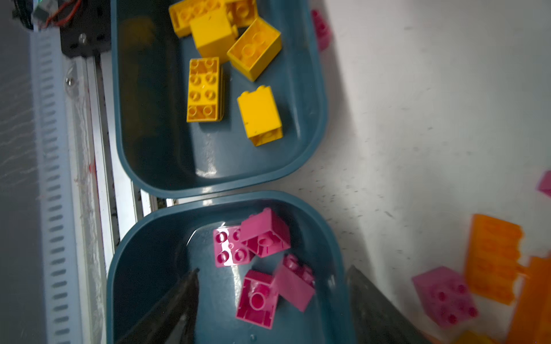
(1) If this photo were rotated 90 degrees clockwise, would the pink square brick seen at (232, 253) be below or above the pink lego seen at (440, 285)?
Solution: Above.
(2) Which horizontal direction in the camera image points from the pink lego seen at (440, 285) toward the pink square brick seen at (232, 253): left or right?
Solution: Left.
